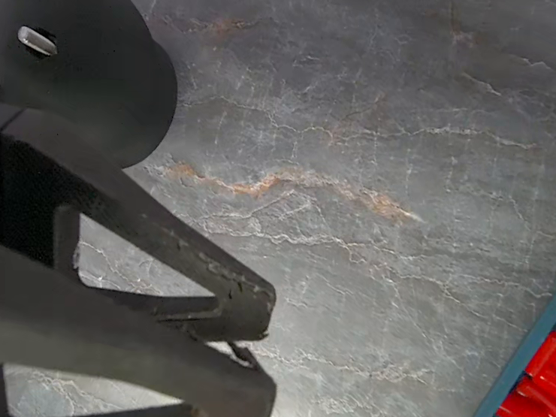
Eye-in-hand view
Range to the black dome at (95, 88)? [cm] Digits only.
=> 27.7
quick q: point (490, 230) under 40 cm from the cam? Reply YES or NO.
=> YES
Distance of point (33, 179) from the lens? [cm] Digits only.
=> 12.0
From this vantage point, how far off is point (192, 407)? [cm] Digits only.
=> 11.6
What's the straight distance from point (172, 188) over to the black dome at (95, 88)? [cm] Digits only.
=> 9.6
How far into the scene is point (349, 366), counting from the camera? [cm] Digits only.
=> 30.6
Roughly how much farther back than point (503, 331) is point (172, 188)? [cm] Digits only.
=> 6.8
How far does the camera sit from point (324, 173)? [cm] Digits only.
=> 32.5
